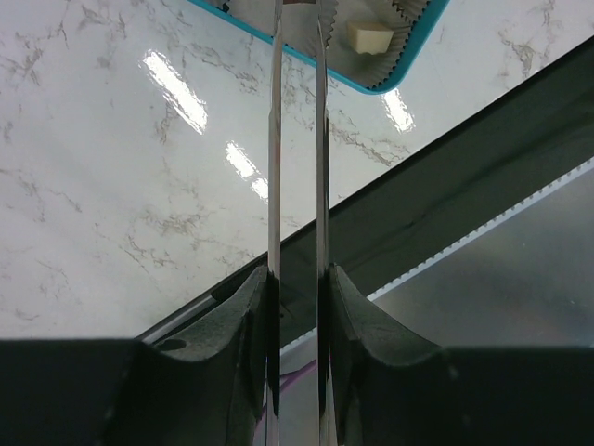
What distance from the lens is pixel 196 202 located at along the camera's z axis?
324 millimetres

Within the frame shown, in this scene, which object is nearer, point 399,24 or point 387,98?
point 399,24

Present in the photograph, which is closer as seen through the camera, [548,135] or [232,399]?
[232,399]

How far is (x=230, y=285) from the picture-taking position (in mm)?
381

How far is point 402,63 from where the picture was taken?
0.25 m

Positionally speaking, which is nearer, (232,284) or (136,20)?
(136,20)

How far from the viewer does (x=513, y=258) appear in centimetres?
43.0

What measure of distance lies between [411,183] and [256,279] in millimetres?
267

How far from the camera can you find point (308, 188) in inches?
13.27

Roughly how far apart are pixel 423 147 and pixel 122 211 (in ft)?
0.91

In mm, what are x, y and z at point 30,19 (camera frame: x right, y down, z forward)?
(-178, -133, 236)

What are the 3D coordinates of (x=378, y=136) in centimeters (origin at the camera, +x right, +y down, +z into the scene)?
(6.7, -7.8, 32.3)

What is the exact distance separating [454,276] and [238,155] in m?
0.29

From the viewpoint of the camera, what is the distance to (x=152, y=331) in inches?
15.53

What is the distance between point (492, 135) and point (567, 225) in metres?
0.17

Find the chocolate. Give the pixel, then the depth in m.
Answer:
[370,34], 0.252 m

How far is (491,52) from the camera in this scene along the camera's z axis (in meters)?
0.30

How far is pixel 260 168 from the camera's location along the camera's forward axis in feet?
1.04
